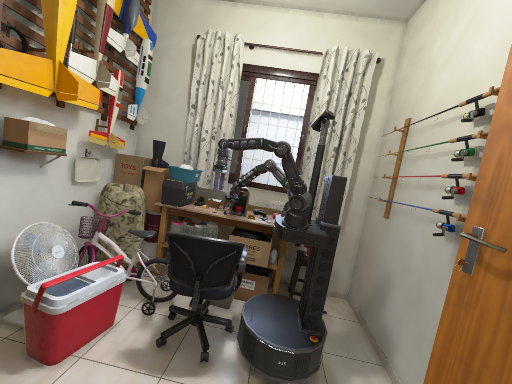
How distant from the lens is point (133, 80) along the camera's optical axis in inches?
90.00

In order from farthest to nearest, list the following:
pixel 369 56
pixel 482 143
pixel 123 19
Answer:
pixel 369 56 → pixel 123 19 → pixel 482 143

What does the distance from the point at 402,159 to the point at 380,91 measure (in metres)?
0.864

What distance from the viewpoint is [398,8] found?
6.823 ft

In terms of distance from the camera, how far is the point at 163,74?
2.482m

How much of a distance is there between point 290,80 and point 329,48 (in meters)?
0.462

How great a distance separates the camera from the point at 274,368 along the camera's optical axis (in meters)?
1.298

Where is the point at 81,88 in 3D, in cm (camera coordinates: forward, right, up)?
(152.6, -117.6, 69.8)

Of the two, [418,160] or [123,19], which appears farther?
[123,19]

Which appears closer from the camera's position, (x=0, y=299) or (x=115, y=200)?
(x=0, y=299)

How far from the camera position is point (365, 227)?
233.3 cm

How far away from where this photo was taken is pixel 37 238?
1388 millimetres

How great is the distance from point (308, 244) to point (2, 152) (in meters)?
1.889

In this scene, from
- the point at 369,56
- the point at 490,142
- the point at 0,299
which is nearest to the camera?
the point at 490,142

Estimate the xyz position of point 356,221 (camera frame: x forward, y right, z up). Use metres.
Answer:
(2.406, 1.068, -0.314)

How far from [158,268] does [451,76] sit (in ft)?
8.882

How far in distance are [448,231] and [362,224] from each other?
122.7cm

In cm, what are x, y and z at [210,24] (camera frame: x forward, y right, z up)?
(239.6, -48.2, 177.3)

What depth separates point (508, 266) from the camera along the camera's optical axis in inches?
26.06

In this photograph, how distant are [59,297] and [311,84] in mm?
2588

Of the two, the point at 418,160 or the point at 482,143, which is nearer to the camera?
the point at 482,143

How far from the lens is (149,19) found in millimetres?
2359

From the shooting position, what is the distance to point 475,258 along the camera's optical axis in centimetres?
75.8
